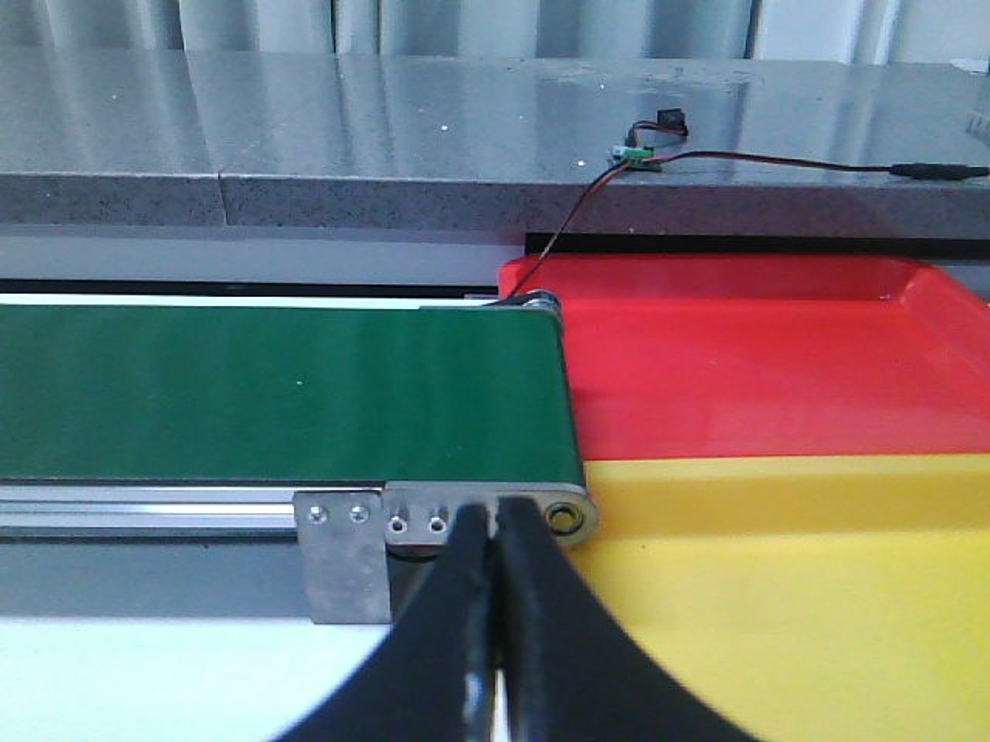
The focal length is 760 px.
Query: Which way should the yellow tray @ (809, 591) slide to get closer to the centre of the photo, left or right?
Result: left
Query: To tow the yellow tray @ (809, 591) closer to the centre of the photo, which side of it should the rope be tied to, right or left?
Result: left
